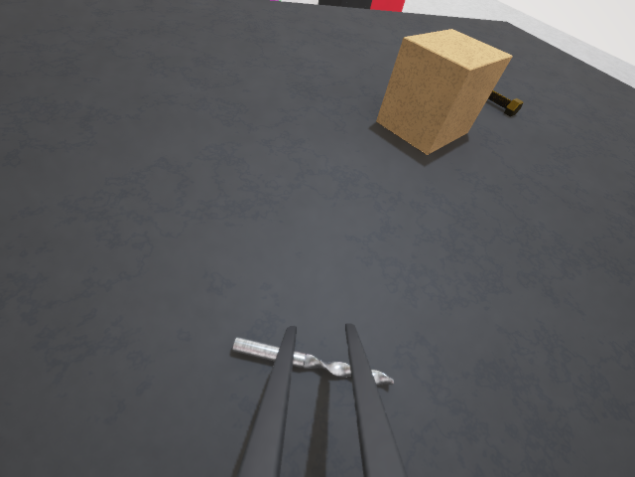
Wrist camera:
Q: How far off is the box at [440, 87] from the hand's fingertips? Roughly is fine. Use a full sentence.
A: Measured from the fingertips, the box at [440, 87] is 24cm away.
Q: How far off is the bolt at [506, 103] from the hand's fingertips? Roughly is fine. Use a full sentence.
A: Measured from the fingertips, the bolt at [506, 103] is 42cm away.
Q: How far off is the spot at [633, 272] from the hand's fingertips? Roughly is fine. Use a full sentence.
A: Measured from the fingertips, the spot at [633, 272] is 28cm away.
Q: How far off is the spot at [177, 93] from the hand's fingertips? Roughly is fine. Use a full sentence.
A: Measured from the fingertips, the spot at [177, 93] is 29cm away.
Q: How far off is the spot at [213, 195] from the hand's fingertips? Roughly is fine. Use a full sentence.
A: Measured from the fingertips, the spot at [213, 195] is 14cm away.
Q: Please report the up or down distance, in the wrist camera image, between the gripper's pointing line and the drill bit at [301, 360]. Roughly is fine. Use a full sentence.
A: In the gripper's frame, the drill bit at [301, 360] sits relative to its pointing line, up or down, at 2cm down.
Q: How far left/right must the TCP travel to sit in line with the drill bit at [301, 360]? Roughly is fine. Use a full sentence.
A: The off-center distance of the drill bit at [301, 360] from the gripper centerline is 1cm to the left.
